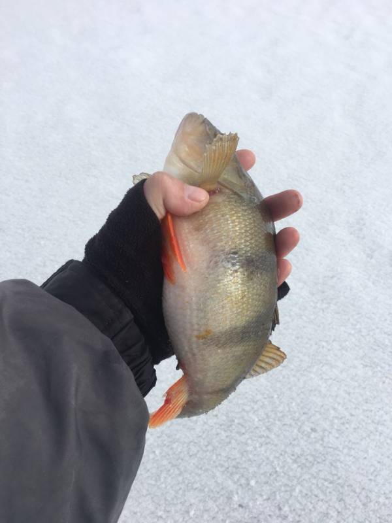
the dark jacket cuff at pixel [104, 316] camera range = 0.474 metres.
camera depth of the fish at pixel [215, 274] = 0.442 metres.
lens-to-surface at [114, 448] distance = 0.389 metres.
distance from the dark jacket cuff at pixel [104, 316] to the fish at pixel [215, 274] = 0.083 metres.
